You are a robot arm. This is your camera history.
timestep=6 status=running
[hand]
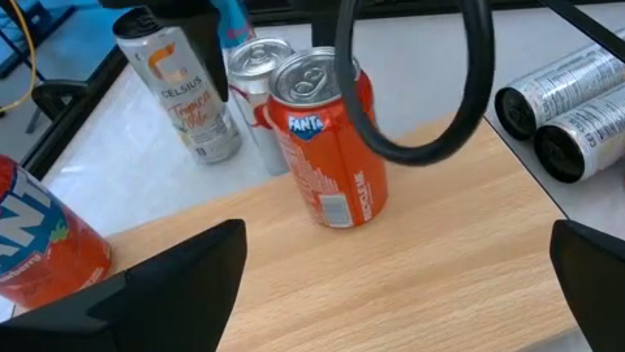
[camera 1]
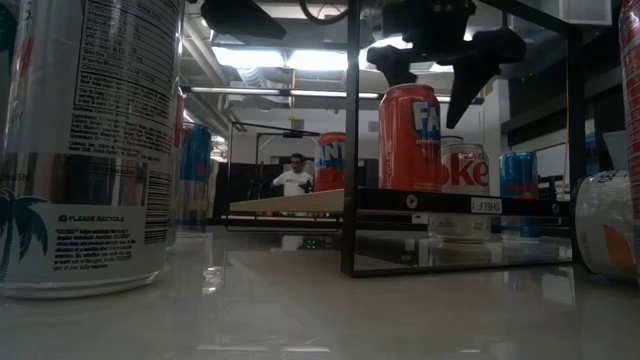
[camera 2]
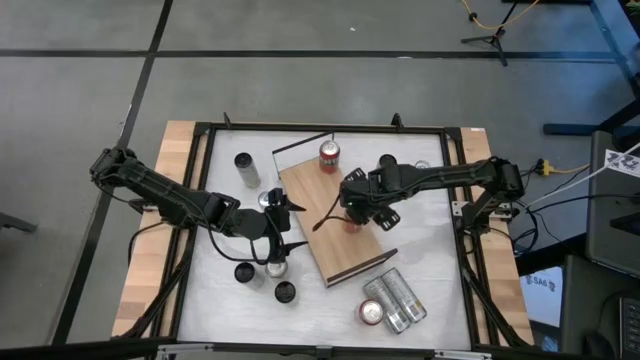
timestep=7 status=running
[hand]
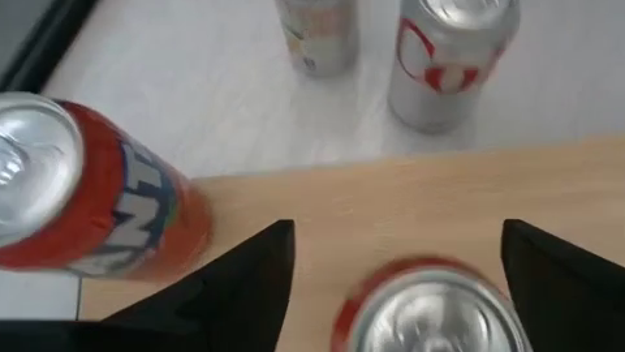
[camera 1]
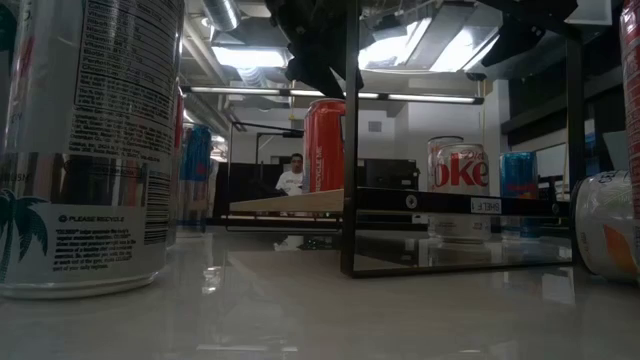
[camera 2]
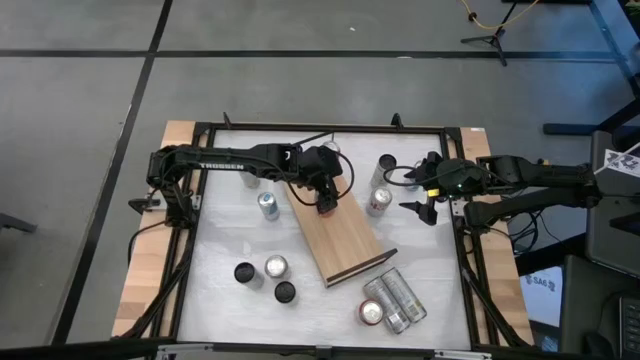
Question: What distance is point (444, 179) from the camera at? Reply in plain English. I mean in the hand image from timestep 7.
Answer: Estimated at 10.0 in.

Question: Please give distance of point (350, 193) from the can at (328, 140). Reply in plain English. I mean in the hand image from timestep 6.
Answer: Straight line: 2.1 in.

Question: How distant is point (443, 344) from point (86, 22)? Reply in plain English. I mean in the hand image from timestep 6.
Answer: Looks like 131.0 in.

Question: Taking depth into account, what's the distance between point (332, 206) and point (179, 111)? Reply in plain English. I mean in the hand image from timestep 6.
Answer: Approximately 7.7 in.

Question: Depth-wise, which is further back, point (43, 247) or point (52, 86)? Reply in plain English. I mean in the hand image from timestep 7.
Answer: The farther one is point (52, 86).

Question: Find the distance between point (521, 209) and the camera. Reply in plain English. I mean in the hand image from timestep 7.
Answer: Roughly 9.7 in.

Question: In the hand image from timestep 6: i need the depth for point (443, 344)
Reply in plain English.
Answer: Roughly 9.8 in from the viewpoint.

